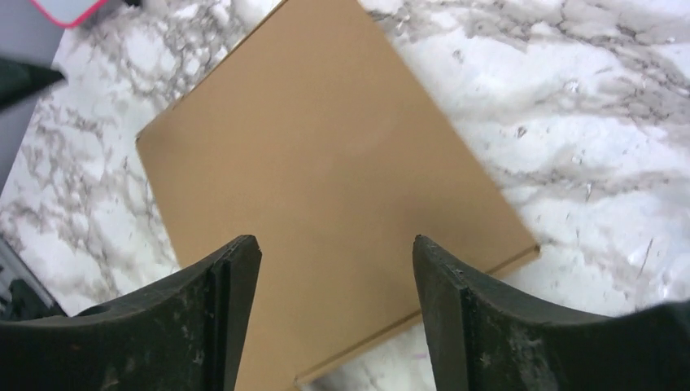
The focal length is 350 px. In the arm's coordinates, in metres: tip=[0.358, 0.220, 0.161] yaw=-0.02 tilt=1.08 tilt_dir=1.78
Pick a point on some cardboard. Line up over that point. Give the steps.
Cardboard: pixel (307, 155)
Where the gripper would land: (392, 246)
Error right in the image: about -0.060 m
Error up in the image: about 0.066 m
Image right, in the arm's axes = (cos(yaw), sin(yaw)) = (cos(-0.02), sin(-0.02)) = (1.000, -0.020)
Image up, in the arm's axes = (-sin(yaw), cos(yaw)) = (0.020, 1.000)
Move = error right * image right + error up * image up = -0.060 * (1.000, -0.020) + 0.066 * (0.020, 1.000) = (-0.059, 0.067) m
New position = tip + move = (0.358, 0.220) + (-0.059, 0.067) = (0.299, 0.287) m
Distance to move = sqrt((-0.059)^2 + 0.067^2) = 0.089 m
Lined up already (within 0.02 m)? 0.089 >= 0.02, so no
